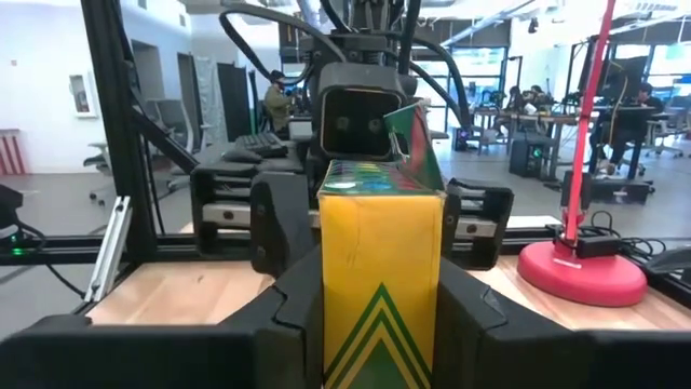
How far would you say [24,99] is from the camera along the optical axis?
4.357m

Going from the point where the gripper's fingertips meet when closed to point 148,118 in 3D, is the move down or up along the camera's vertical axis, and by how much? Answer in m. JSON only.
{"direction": "up", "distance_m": 0.131}

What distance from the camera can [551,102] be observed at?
4.378 meters

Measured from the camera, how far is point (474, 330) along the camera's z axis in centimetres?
6.2

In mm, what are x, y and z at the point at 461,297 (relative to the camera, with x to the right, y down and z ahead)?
(24, 20, 70)

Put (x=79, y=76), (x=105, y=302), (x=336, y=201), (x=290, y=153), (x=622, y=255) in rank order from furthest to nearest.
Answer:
(x=79, y=76), (x=290, y=153), (x=622, y=255), (x=105, y=302), (x=336, y=201)

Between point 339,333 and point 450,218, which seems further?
point 450,218

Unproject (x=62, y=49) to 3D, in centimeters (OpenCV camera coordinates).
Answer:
(-351.9, -185.4, 433.5)

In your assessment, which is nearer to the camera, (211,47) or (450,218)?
(450,218)

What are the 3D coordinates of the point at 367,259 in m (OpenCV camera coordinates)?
(0.006, 0.014, 0.078)

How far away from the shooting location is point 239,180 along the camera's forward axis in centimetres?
20.3

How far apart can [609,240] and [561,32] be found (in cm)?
538.1

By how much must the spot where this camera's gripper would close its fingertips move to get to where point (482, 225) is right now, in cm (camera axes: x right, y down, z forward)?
(7.2, -0.2, 9.7)

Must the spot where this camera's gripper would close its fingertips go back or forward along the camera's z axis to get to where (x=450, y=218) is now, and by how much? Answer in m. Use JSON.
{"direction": "forward", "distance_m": 0.080}

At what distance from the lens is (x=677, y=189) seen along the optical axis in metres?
3.840

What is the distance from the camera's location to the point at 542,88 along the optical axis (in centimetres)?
476.3

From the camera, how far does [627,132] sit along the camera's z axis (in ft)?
12.235

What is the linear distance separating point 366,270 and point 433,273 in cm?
1.5

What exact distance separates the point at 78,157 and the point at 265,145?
475.1 cm

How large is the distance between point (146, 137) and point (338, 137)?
41.2 cm

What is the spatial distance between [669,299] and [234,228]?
1.775 feet

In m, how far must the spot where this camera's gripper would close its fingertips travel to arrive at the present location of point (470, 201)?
0.121

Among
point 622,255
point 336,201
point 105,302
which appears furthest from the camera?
point 622,255

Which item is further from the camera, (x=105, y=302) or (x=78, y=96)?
(x=78, y=96)

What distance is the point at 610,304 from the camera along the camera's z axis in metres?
0.419

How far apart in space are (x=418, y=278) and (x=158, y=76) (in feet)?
17.108

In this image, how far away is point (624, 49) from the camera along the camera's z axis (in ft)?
13.386
